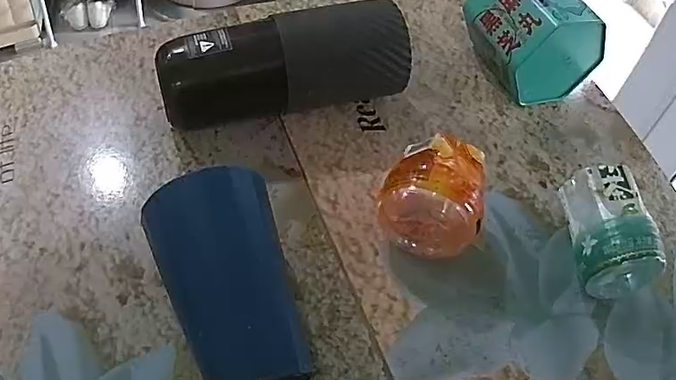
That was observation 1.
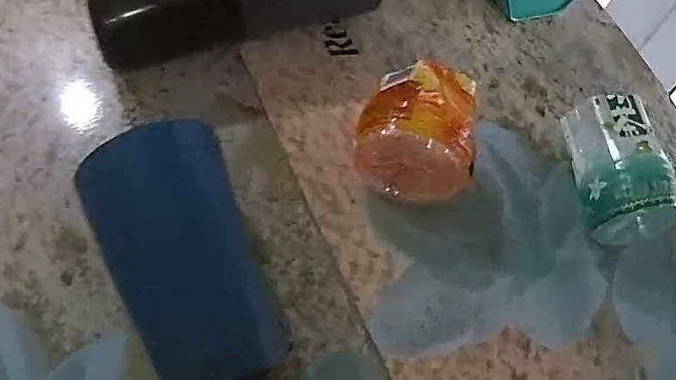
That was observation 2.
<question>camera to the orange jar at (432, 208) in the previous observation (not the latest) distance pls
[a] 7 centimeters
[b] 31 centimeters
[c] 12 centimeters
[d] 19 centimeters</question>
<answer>[b]</answer>
